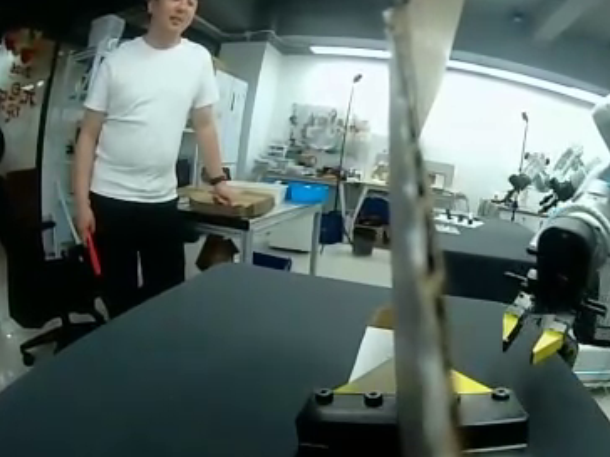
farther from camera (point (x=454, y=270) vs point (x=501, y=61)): point (x=501, y=61)
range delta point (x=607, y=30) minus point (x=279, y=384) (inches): 87.9
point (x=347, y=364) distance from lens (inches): 17.3
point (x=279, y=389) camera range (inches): 15.0
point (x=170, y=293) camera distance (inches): 24.4
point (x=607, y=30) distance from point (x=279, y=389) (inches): 196.3
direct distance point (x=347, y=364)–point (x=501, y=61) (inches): 178.4
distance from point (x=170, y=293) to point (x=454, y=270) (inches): 34.7
